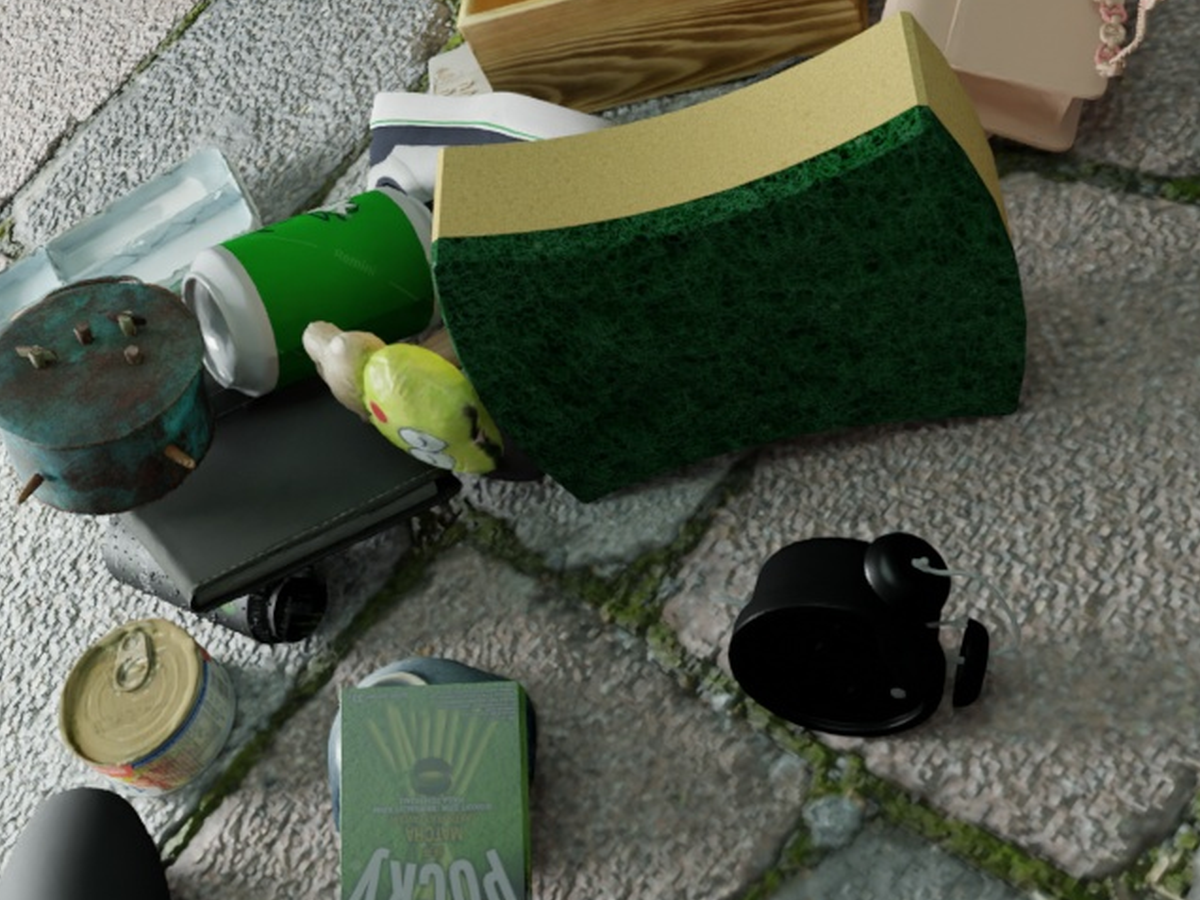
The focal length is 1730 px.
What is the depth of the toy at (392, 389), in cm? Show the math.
Edge pixels: (310, 323), (496, 470)
True span ≈ 12.0 cm
Apparent span = √((496 - 310)² + (470 - 323)²) = 237 px
Depth = focal length × true span / apparent span = 1730 × 12.0 / 237 = 87.6 cm
